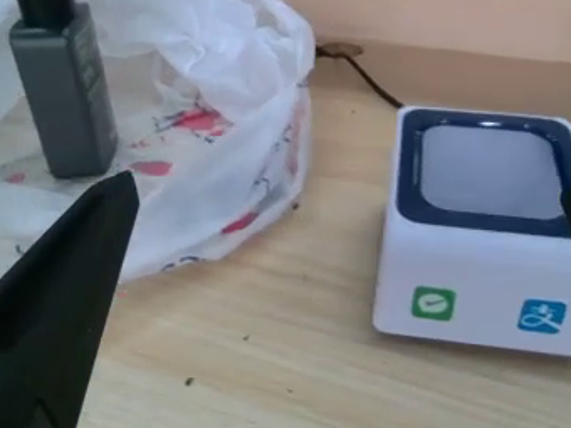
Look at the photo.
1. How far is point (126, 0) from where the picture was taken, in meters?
The depth is 0.461 meters.
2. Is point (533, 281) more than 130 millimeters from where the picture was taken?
Yes
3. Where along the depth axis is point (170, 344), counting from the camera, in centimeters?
Maybe 26.4 centimeters.
